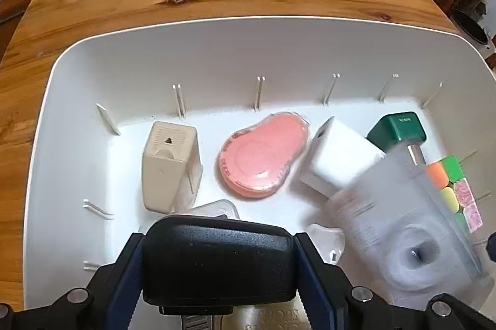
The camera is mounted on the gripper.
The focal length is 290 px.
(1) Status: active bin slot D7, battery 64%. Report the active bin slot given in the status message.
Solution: Slot D7
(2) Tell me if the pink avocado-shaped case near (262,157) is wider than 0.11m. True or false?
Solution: False
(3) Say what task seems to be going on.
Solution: A gripper seems to be picking up or placing small items in a white bin.
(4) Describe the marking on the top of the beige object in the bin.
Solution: It has a small dark triangular mark.
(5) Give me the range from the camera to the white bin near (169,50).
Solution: Around 0.163m.
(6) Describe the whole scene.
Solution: A white plastic bin with rounded corners sits on a wooden surface and holds several small items. Inside are a beige block-like object, a pink rounded case, a white block, a dark green item, a translucent plastic piece and some colourful little blocks. A black object and dark gripper-like parts fill the bottom of the view.
